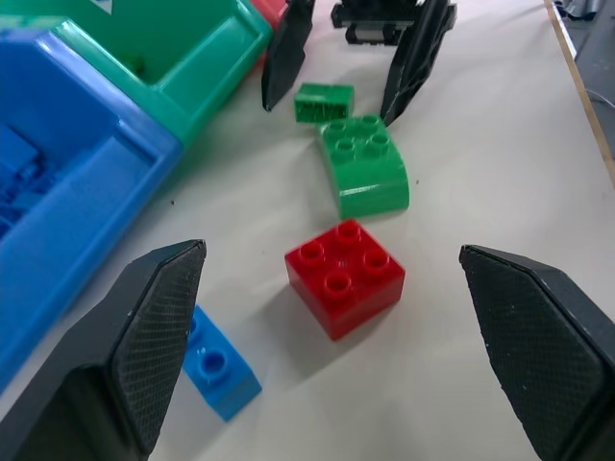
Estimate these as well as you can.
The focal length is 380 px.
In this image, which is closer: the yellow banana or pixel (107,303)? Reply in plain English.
I don't see any yellow banana in this image.

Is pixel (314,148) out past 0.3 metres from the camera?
Nope.

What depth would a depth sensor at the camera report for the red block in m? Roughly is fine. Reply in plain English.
The estimated depth of the red block from the camera is 0.13 metres.

